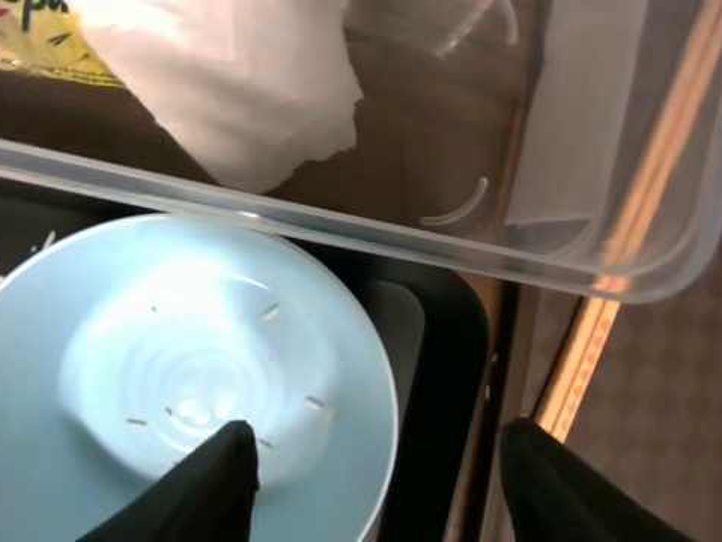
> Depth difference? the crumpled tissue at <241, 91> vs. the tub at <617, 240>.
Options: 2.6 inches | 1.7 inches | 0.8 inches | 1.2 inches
1.7 inches
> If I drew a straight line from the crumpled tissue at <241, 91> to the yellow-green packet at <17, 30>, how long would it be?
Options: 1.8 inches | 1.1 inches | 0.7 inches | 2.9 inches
2.9 inches
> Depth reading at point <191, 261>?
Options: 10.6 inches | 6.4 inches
6.4 inches
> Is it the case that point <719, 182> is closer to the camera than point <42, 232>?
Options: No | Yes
Yes
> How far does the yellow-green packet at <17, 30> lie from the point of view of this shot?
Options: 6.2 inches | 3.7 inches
6.2 inches
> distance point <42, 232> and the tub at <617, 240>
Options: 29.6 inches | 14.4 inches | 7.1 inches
7.1 inches
